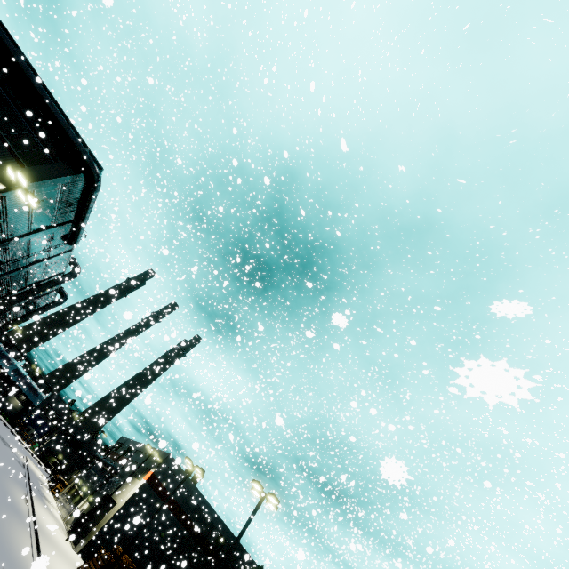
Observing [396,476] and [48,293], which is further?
[48,293]

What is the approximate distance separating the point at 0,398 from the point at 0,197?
87.9m

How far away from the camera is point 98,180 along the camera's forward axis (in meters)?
19.4

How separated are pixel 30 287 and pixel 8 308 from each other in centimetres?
759

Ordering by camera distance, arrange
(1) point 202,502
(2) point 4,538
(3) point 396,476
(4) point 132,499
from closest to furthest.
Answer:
1. (3) point 396,476
2. (2) point 4,538
3. (4) point 132,499
4. (1) point 202,502

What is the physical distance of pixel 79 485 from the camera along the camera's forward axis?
42.3 metres

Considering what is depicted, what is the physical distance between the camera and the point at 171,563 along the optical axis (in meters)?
32.1

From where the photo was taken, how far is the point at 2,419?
60.8 m

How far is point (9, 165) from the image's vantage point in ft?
52.4

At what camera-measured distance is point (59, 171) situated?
18.5m

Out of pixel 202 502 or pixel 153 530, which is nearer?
pixel 153 530

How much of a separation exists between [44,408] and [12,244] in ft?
245

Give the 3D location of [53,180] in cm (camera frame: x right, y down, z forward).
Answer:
(-1485, -672, 1831)

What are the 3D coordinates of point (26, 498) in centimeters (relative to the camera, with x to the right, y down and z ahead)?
(-2555, 2115, 2814)

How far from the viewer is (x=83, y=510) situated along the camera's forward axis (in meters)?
34.9

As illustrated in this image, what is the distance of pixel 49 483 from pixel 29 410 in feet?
133

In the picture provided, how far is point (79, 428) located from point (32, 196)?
86.0 m

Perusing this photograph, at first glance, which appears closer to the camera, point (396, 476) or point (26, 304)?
point (396, 476)

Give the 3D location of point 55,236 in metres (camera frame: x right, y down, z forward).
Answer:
(-21.34, -4.43, 26.52)

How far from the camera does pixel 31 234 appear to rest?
75.8 feet

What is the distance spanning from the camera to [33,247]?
1032 inches

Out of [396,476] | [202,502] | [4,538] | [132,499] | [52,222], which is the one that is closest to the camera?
[396,476]

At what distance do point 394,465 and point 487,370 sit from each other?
163 centimetres
